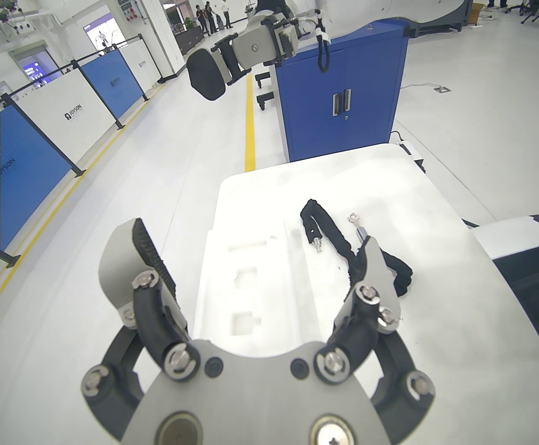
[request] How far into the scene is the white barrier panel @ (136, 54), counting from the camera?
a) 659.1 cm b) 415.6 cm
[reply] b)
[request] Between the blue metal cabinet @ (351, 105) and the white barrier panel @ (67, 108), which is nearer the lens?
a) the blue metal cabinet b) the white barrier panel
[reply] a)
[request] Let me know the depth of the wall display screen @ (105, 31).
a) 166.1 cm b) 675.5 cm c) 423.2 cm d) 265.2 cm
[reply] c)
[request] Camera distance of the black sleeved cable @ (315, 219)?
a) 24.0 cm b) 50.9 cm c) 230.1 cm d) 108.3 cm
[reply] b)
